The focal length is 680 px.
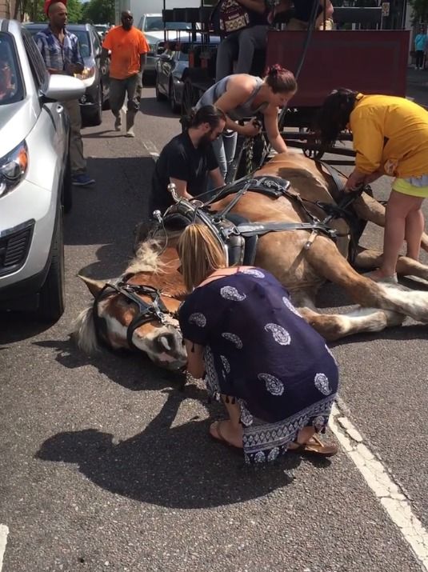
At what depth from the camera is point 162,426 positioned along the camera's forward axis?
3545 millimetres

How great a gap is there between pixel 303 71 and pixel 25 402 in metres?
4.52

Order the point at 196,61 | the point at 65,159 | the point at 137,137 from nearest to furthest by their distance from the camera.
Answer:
the point at 65,159 → the point at 196,61 → the point at 137,137

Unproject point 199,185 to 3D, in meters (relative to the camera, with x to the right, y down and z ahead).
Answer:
(-0.12, -0.85, 5.78)

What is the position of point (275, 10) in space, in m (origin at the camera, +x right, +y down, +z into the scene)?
(0.68, -3.04, 7.50)

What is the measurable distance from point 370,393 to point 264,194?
5.85 ft

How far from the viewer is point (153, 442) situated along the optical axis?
134 inches

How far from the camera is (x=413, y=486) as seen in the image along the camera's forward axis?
3.06 metres

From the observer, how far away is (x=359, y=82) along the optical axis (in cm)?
682

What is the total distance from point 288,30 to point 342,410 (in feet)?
16.2

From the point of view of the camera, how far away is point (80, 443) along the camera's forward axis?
3381 mm

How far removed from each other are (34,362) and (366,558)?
2.37 metres

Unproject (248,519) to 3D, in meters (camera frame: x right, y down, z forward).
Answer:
(0.14, 0.98, 2.87)

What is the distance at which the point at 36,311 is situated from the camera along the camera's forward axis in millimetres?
4680

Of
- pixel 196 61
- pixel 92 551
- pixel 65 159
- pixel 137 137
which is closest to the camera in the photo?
pixel 92 551

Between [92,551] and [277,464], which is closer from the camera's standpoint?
[92,551]

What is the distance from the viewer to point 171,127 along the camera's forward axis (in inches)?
547

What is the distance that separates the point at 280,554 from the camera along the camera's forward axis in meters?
2.67

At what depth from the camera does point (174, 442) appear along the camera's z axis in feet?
11.2

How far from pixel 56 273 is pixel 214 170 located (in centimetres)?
194

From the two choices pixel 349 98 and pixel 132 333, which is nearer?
pixel 132 333

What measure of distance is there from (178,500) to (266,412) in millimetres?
544

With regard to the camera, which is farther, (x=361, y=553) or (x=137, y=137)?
(x=137, y=137)
